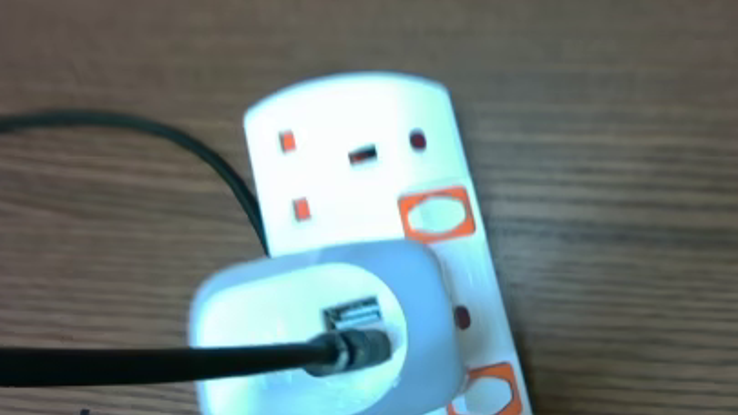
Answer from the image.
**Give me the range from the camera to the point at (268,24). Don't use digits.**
Two hundred twenty-eight millimetres

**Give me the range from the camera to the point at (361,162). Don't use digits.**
One hundred eighty-three millimetres

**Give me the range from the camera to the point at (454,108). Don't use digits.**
Two hundred seven millimetres

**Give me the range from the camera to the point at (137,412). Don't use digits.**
Two hundred eight millimetres

